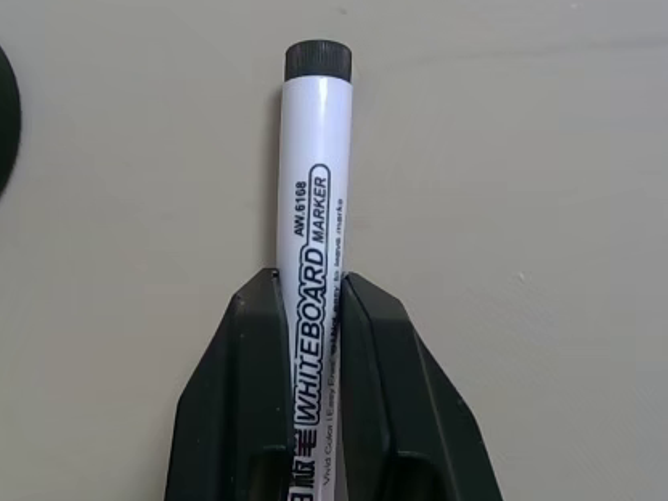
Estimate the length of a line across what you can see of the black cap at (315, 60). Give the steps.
Physical span ≈ 1.3 cm
Opposite edges: (287, 59), (351, 62)
Span in pixels = sqrt((351 - 287)^2 + (62 - 59)^2) = 64 px
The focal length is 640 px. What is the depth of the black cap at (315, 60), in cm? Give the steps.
Depth = focal length * physical span / span in pixels = 640 * 1.3 / 64 = 13.0 cm
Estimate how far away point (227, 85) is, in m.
0.14
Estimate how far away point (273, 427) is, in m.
0.08
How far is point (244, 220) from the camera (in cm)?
14.0
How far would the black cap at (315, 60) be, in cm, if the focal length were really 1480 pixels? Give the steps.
Depth = focal length * physical span / span in pixels = 1480 * 1.3 / 64 = 30.1 cm
